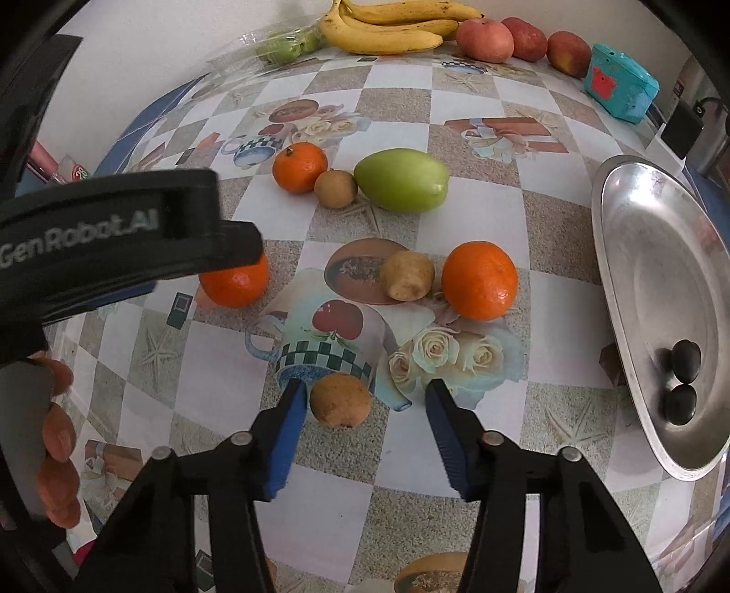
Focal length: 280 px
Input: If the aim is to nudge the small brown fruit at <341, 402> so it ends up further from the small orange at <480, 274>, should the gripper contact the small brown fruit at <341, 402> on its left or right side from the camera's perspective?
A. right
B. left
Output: A
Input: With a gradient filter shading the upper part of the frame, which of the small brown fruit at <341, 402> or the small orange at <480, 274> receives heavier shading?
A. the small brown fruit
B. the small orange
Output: B
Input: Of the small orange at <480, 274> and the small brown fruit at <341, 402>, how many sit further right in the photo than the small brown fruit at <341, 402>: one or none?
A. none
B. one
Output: B
